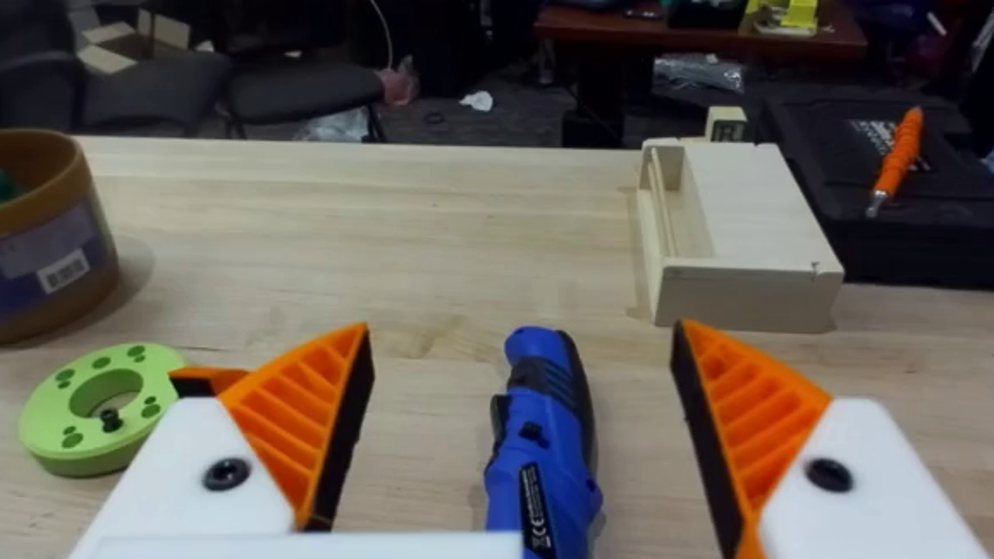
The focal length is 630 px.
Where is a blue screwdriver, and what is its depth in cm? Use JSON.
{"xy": [544, 456], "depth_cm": 29.8}
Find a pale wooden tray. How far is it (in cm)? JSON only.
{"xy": [730, 233], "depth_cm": 42.6}
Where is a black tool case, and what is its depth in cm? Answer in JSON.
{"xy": [917, 172], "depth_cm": 46.0}
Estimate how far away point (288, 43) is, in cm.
228.7
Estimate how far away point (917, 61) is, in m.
3.309
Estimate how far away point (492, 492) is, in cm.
28.9
